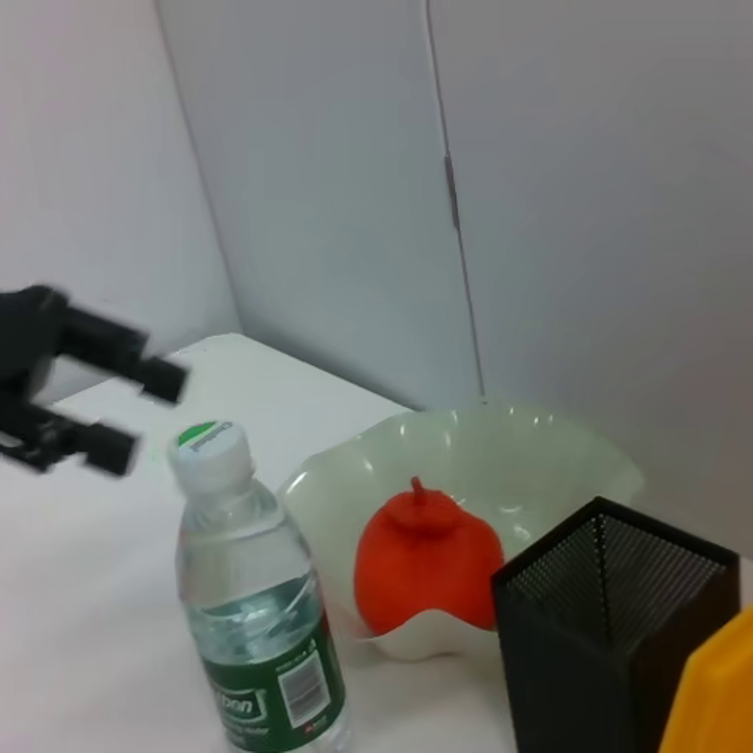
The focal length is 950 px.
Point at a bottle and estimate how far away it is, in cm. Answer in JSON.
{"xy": [250, 592], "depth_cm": 40.4}
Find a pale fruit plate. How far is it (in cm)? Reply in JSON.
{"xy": [521, 466], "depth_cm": 60.3}
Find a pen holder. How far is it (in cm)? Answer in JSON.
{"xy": [604, 607], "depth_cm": 44.8}
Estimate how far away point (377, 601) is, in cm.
50.7
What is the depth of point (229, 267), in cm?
96.9
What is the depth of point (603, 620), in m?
0.450
